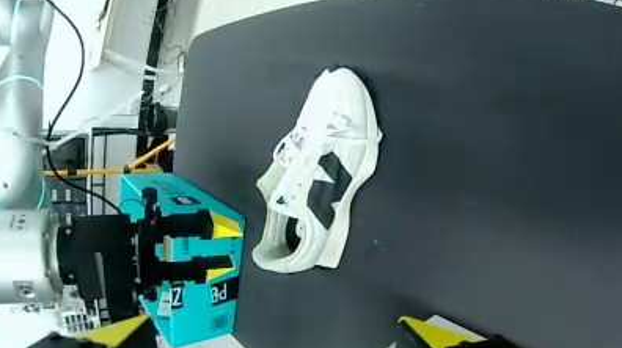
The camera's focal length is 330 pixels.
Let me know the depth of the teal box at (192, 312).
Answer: Its depth is about 0.634 m.
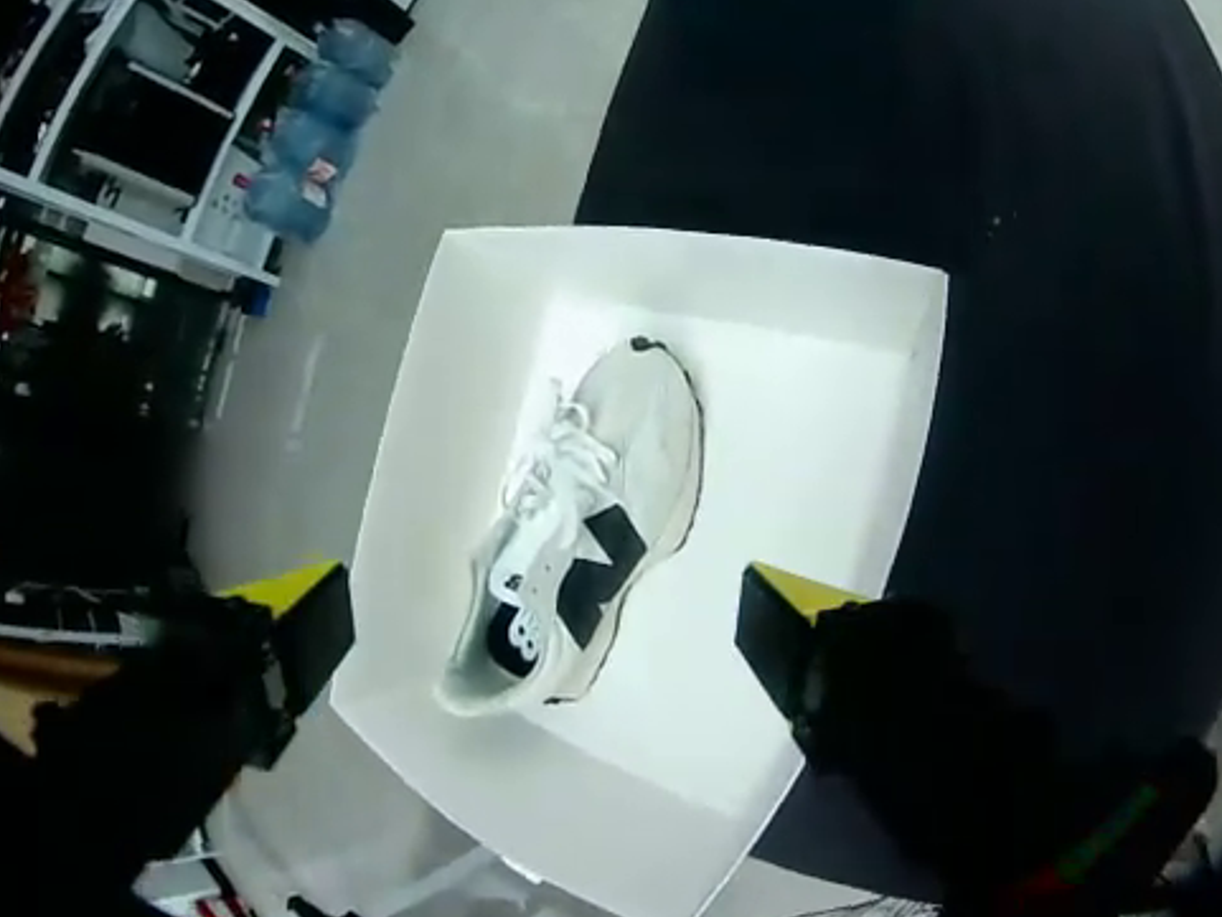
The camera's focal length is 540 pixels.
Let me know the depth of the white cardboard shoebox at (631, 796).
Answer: Its depth is about 0.307 m.
